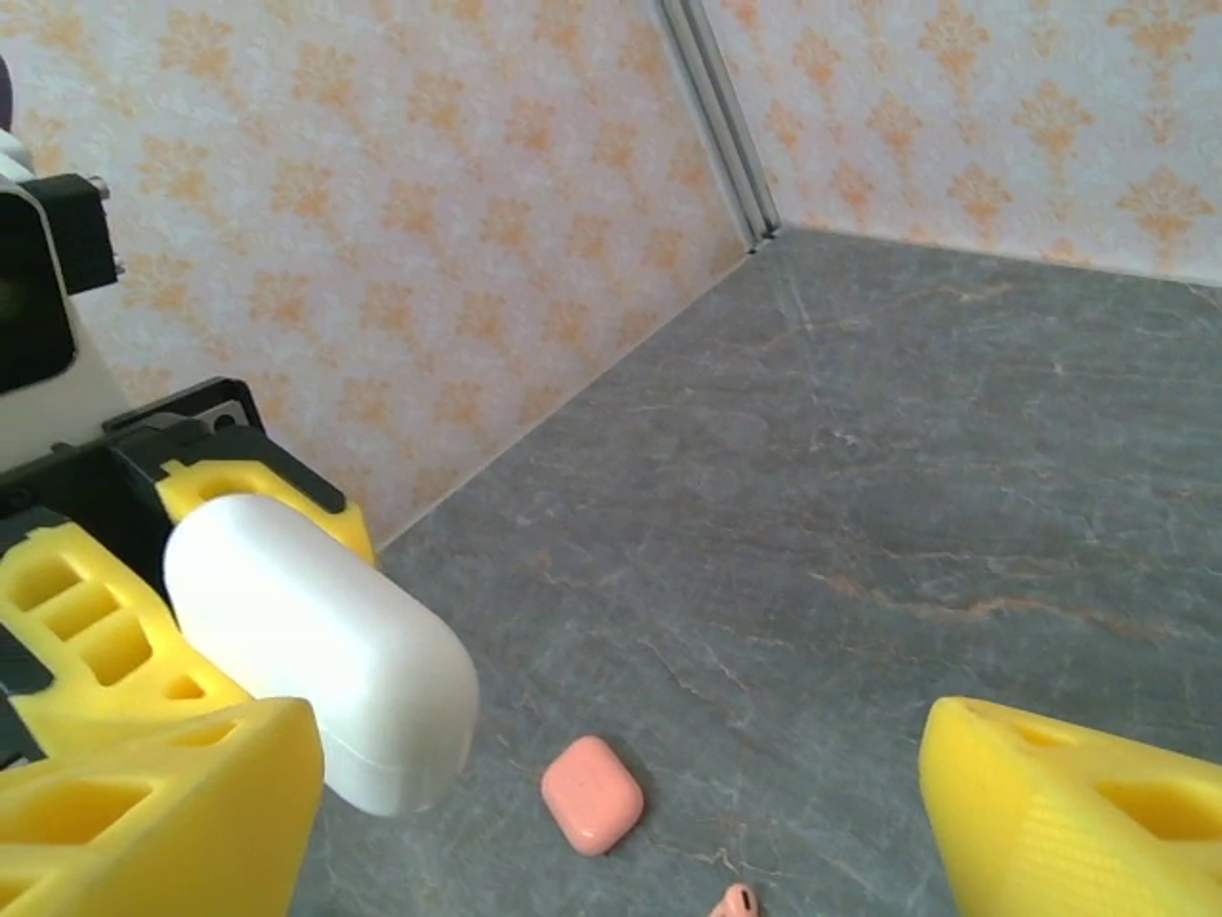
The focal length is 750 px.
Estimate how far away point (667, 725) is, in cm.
42.0
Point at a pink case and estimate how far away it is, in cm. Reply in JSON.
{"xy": [592, 793], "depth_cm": 38.9}
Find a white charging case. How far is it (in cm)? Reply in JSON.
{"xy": [273, 600], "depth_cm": 11.2}
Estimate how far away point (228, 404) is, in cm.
19.8
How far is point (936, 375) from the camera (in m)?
0.528
